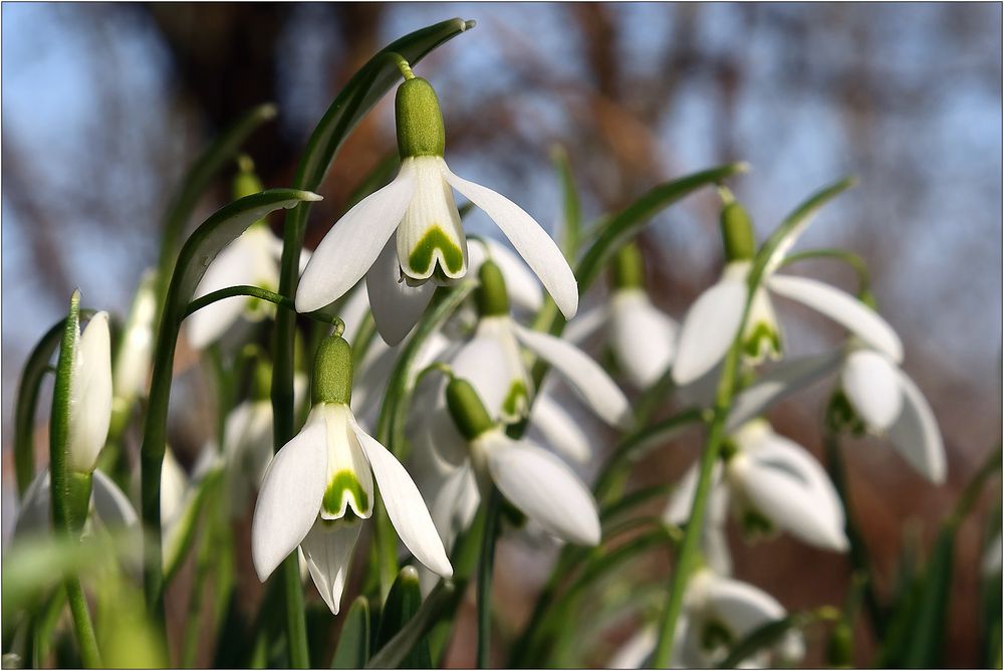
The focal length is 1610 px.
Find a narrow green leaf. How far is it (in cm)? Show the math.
Location: (165, 355)
Endpoints: (147, 605), (234, 201)
Size in pixels = sqrt((234 - 147)^2 + (605 - 201)^2) = 413 px
Real size: about 3.9 cm
Depth = focal length * real size / size in pixels = 1610 * 3.9 / 413 = 15.2 cm
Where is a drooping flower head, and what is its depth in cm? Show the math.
Location: (335, 488)
Endpoints: (327, 338), (337, 611)
Size in pixels = sqrt((337 - 327)^2 + (611 - 338)^2) = 273 px
Real size: about 2.6 cm
Depth = focal length * real size / size in pixels = 1610 * 2.6 / 273 = 15.3 cm
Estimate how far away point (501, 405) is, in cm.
19.9
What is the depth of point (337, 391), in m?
0.154
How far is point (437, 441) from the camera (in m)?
0.198
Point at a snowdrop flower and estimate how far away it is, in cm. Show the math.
Location: (421, 231)
Endpoints: (306, 267), (513, 203)
Size in pixels = sqrt((513 - 306)^2 + (267 - 203)^2) = 217 px
Real size: about 2.1 cm
Depth = focal length * real size / size in pixels = 1610 * 2.1 / 217 = 15.6 cm
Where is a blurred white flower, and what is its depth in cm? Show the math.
Location: (763, 323)
Endpoints: (681, 329), (884, 319)
Size in pixels = sqrt((884 - 681)^2 + (329 - 319)^2) = 203 px
Real size: about 2.7 cm
Depth = focal length * real size / size in pixels = 1610 * 2.7 / 203 = 21.4 cm
